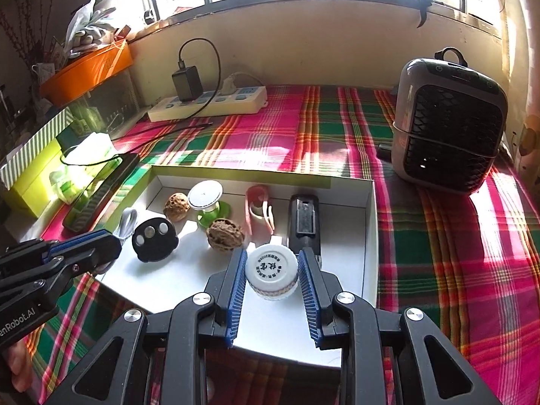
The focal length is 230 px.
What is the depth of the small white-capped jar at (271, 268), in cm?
11.5
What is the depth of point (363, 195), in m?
0.20
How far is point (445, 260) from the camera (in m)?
0.15
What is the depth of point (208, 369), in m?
0.12
